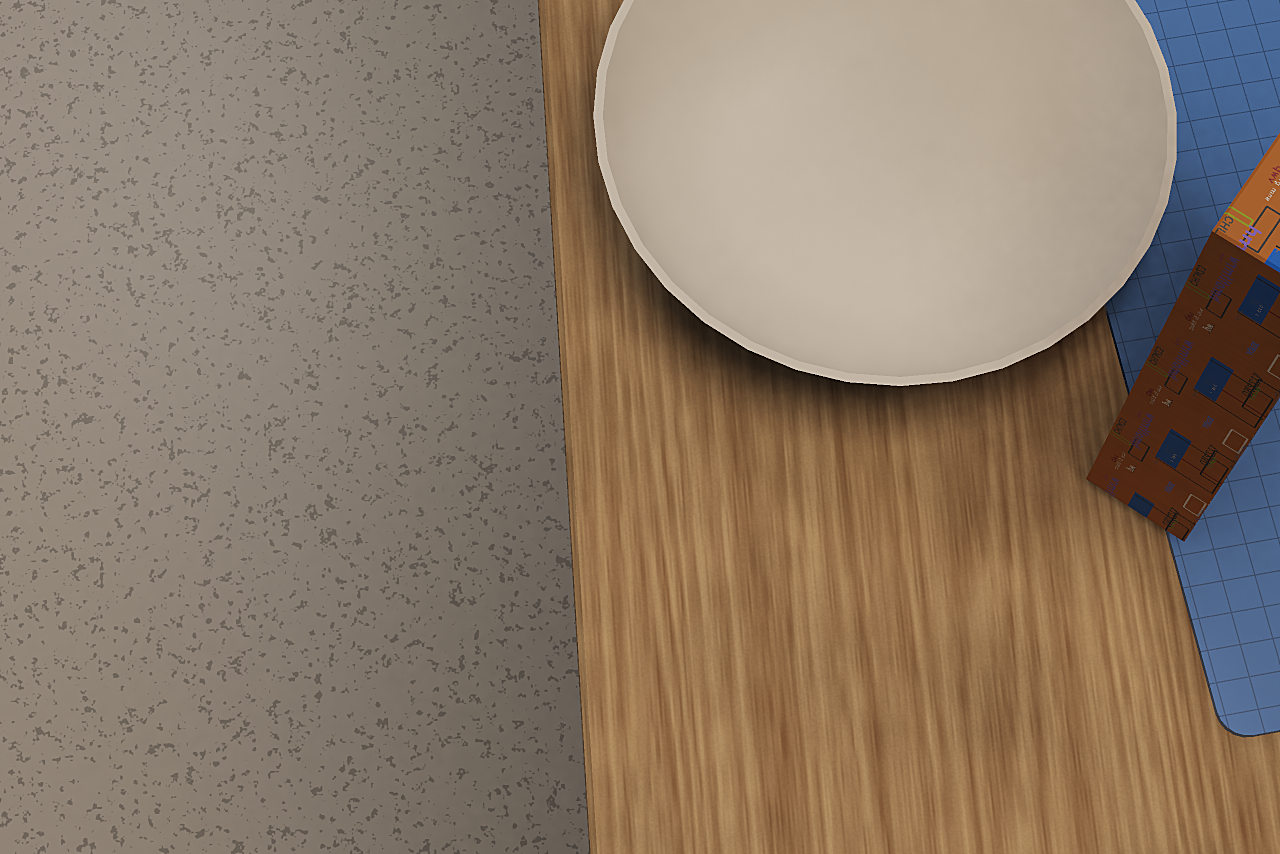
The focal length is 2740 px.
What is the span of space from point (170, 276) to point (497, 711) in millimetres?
327

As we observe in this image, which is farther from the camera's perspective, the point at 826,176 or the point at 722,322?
the point at 826,176

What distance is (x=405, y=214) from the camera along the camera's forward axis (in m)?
1.623

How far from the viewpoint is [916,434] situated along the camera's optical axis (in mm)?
881

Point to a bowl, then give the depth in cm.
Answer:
(887, 171), 90.7 cm

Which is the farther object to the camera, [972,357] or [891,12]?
[891,12]

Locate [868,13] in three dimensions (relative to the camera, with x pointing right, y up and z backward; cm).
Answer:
(7.7, 14.0, -92.5)

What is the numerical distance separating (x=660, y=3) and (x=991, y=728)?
259mm

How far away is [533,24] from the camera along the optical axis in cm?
167.1

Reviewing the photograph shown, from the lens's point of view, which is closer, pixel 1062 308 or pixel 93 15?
pixel 1062 308

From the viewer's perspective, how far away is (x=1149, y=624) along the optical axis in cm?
85.9

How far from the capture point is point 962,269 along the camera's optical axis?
0.894 metres

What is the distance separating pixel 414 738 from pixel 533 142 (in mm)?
372

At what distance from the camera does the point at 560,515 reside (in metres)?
1.557

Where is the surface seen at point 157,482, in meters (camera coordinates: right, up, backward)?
(-0.275, -0.032, -1.559)

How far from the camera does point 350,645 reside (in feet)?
5.011

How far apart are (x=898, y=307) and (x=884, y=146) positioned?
0.194 ft

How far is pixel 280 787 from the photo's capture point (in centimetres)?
149.8
